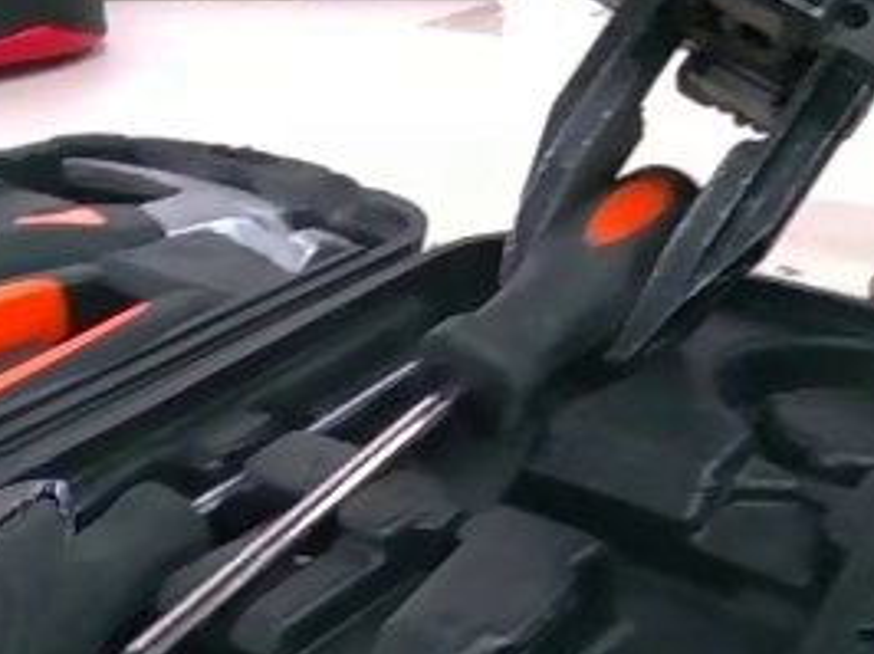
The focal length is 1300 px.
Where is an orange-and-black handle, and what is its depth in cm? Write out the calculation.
Position in the image: (570, 294)
Endpoints: (529, 241), (613, 334)
Apparent size = √((613 − 529)² + (334 − 241)²) = 125 px
Real size ≈ 2.5 cm
Distance from the camera = focal length × real size / apparent size = 1300 × 2.5 / 125 = 26.0 cm
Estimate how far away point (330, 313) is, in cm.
26.8
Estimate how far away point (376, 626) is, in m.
0.200
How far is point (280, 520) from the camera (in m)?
0.213
